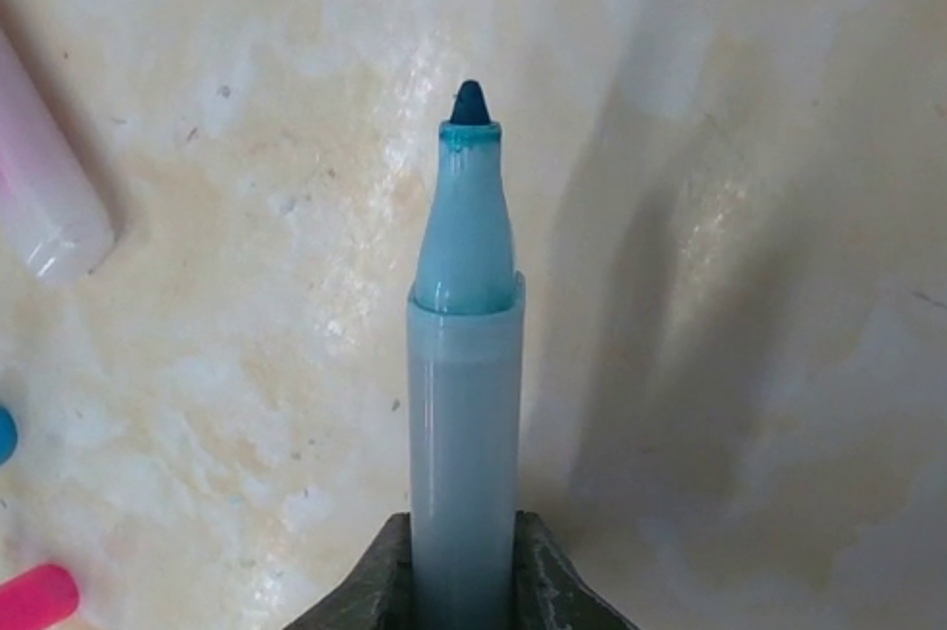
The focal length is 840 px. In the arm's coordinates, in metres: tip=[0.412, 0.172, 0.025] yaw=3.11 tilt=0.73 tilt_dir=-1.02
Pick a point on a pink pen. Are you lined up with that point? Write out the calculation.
Pink pen: at (18, 153)
Where the gripper would land, going straight down: (487, 512)
Gap right in the picture ≈ -0.099 m
Gap up in the picture ≈ 0.064 m
Picture right, in the arm's axes = (cos(yaw), sin(yaw)) = (cos(3.11), sin(3.11)) = (-1.000, 0.032)
Picture up, in the arm's axes = (-sin(yaw), cos(yaw)) = (-0.032, -1.000)
Move = gap right × picture right + gap up × picture up = -0.099 × (-1.000, 0.032) + 0.064 × (-0.032, -1.000) = (0.097, -0.067) m
New position = tip + move = (0.412, 0.172) + (0.097, -0.067) = (0.509, 0.105) m
Length of the move = √(0.097² + (-0.067)²) = 0.118 m
Lined up (within 0.02 m)? 0.118 ≥ 0.02, so no
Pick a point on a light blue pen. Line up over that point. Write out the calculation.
Light blue pen: at (466, 306)
Where the gripper would land, going straight down: (487, 512)
Gap right in the picture ≈ 0.019 m (as if seen from straight overhead; perspective puts the point's pixel left of the landing spot)
Gap up in the picture ≈ 0.046 m
Picture right, in the arm's axes = (cos(yaw), sin(yaw)) = (cos(3.11), sin(3.11)) = (-1.000, 0.032)
Picture up, in the arm's axes = (-sin(yaw), cos(yaw)) = (-0.032, -1.000)
Move = gap right × picture right + gap up × picture up = 0.019 × (-1.000, 0.032) + 0.046 × (-0.032, -1.000) = (-0.020, -0.045) m
New position = tip + move = (0.412, 0.172) + (-0.020, -0.045) = (0.392, 0.127) m
Length of the move = √((-0.020)² + (-0.045)²) = 0.049 m
Lined up to begin with (within 0.02 m)? 0.049 ≥ 0.02, so no
